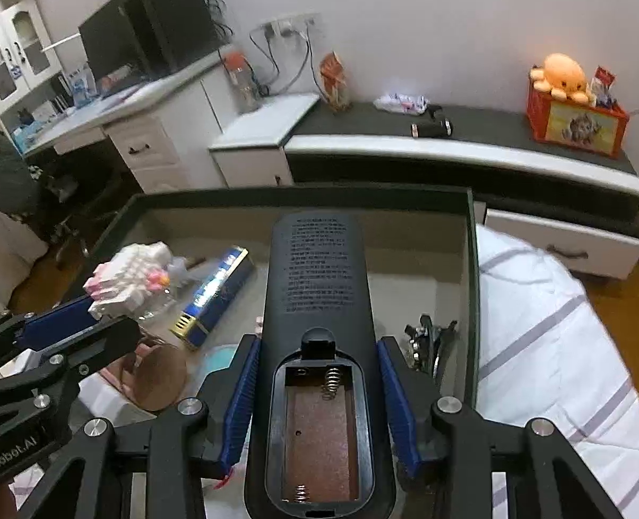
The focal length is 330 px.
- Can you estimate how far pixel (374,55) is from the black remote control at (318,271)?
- I get 116.1 centimeters.
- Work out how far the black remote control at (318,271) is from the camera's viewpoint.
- It's 13.2 centimeters away.
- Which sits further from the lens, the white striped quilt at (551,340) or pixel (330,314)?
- Farther: the white striped quilt at (551,340)
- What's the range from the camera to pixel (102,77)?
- Looks like 121.6 centimeters.
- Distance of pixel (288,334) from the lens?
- Somewhere near 11.2 centimeters.
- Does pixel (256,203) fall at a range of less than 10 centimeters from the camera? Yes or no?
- No.
